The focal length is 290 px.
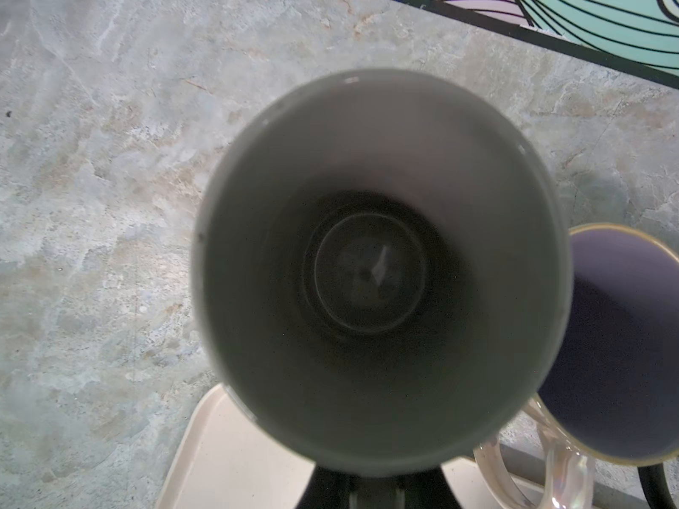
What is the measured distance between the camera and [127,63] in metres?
0.261

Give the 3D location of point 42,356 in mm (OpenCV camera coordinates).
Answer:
(-203, 65, 225)

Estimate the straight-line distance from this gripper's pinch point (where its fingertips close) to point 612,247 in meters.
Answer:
0.125

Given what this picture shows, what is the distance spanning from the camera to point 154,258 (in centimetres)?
23.3

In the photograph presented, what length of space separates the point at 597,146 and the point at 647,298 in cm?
19.0

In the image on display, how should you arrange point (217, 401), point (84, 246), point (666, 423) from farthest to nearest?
point (84, 246)
point (217, 401)
point (666, 423)

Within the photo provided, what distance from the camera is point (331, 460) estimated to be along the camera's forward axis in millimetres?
58

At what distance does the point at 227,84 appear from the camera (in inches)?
10.07

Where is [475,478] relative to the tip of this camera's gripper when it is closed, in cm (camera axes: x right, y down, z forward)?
(8.6, 10.0, 10.2)

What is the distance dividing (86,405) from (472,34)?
42.2cm

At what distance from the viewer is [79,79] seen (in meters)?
0.260

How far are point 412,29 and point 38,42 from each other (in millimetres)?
318

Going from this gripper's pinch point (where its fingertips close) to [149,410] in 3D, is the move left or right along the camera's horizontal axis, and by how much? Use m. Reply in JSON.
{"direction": "left", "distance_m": 0.141}

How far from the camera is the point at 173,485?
20.6 cm

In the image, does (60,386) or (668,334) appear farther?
(60,386)

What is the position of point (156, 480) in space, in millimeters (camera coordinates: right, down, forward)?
(-120, 141, 208)

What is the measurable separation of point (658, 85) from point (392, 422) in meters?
0.404

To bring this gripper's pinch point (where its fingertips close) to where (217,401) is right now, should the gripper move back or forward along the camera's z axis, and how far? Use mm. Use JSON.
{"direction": "forward", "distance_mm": 118}

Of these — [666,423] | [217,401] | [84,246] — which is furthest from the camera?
[84,246]

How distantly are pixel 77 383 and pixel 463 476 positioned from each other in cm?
27.7

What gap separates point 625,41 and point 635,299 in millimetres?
293

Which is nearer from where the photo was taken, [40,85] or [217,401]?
[217,401]

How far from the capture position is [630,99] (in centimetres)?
24.4

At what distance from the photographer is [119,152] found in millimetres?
248

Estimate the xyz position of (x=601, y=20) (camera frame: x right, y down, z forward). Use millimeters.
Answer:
(255, -214, 248)

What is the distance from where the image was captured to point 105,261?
0.234 m

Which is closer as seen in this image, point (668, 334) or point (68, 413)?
point (668, 334)
